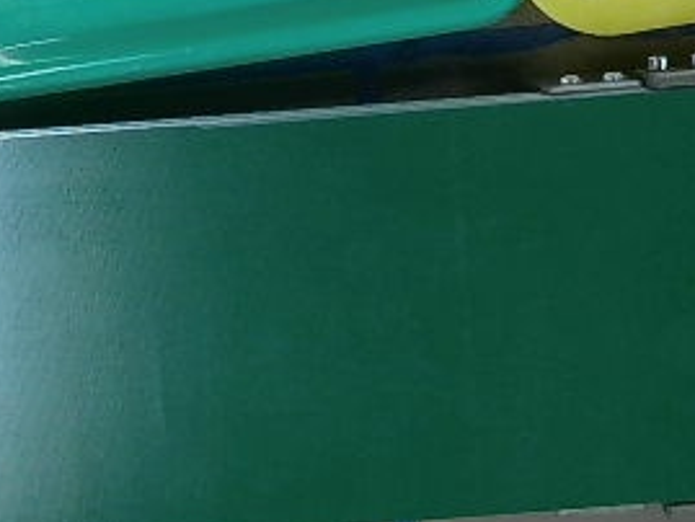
1. Estimate, in the real 3D scene, the distance from the point at (386, 29) to the point at (406, 138). [centimeters] Number only.
6.1
2. Are the camera and the point at (386, 29) more than 100cm apart?
No.
3. Tell me the distance from the camera to the point at (414, 308). [centimeters] Number only.
42.0
4. Any idea how far the point at (505, 50) is from the point at (512, 210), in centimeters? Number only.
8.8
5. What depth does the camera see the point at (505, 50) at, in centimeters? Number only.
47.0
6. Find the depth of the point at (481, 86). [centimeters] Number only.
47.3
7. I want to know how far the point at (91, 174) is from the camera. [centimeters] Number only.
41.3
